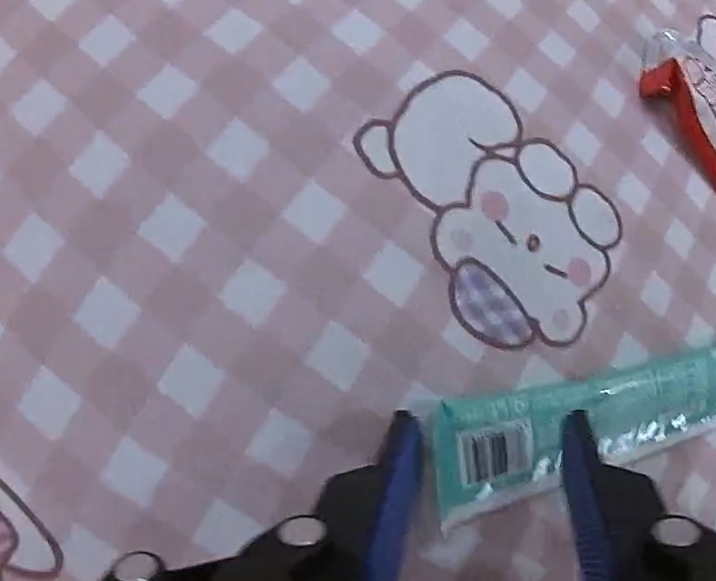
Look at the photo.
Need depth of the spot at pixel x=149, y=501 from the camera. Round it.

approximately 11 centimetres

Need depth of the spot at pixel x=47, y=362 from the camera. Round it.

approximately 11 centimetres

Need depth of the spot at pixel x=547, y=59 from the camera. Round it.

approximately 16 centimetres

